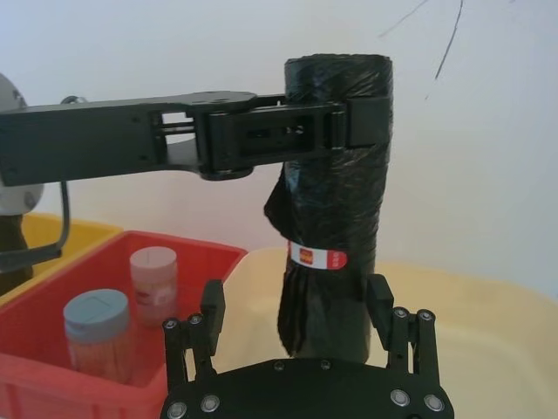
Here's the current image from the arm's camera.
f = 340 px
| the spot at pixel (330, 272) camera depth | 6.3 inches. |
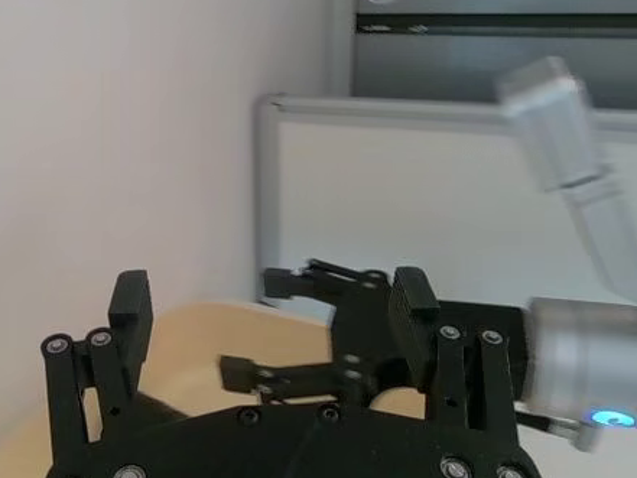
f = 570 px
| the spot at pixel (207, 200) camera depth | 27.3 inches. |
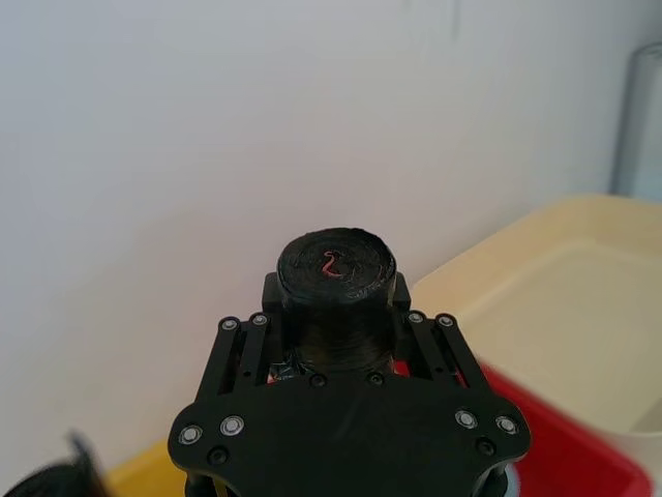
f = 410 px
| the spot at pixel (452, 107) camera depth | 17.7 inches. |
